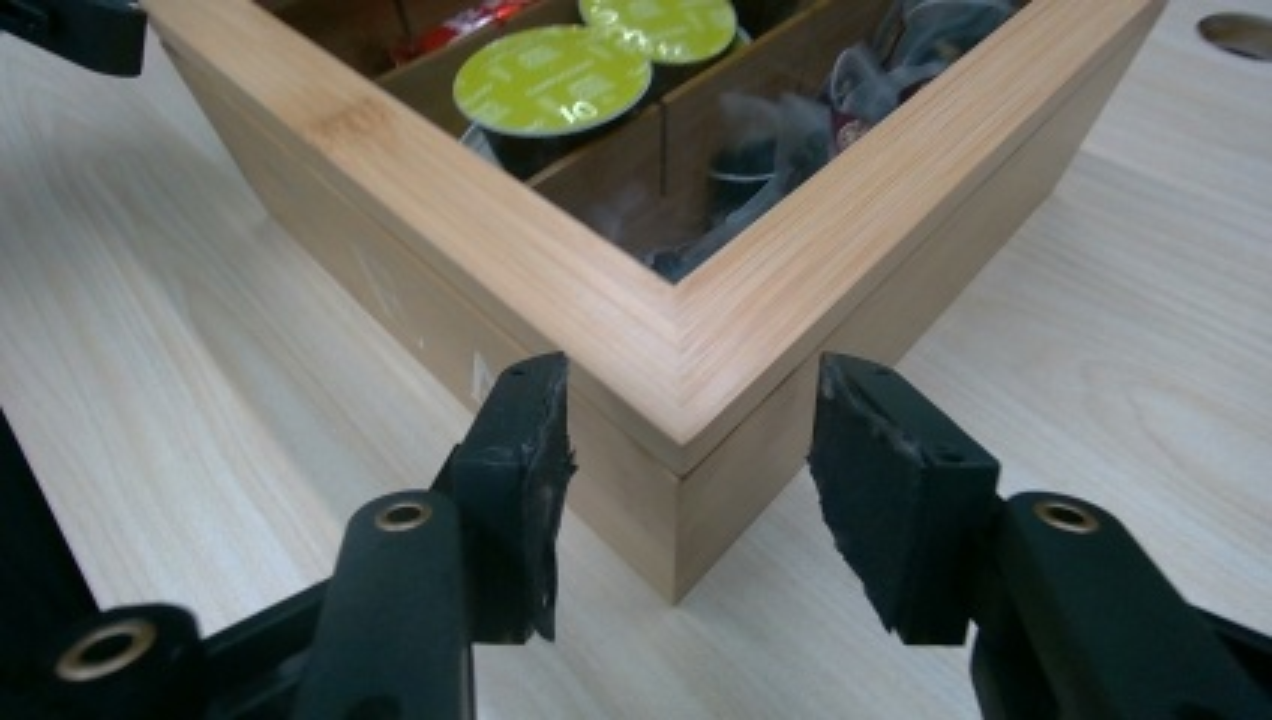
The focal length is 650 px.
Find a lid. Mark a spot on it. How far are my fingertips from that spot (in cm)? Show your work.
Where the fingertips would meet: pixel (686, 397), depth ≈ 11.2 cm
Lid: pixel (550, 82), depth ≈ 17.1 cm
Forward = object depth − fingertip depth = 17.1 − 11.2 = 5.9 cm
Right of the fingertips ≈ -3.1 cm
Down from the fingertips ≈ -7.9 cm
Straight-line distance = √(forward² + right² + down²) = √(5.9² + (-3.1)² + (-7.9)²) = 10.3 cm
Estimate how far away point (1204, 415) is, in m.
0.199
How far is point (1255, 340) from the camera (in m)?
0.215
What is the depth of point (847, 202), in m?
0.133
